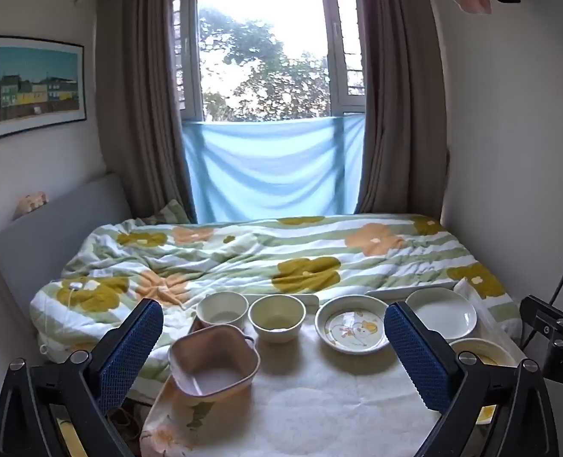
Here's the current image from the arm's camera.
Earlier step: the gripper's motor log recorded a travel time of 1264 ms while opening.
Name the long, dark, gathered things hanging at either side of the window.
They are curtains.
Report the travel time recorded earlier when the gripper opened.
The recorded travel time was 1264 ms.
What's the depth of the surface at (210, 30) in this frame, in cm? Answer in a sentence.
That's 157.8 cm.
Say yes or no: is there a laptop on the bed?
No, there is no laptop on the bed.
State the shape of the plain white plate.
The plain white plate is round.
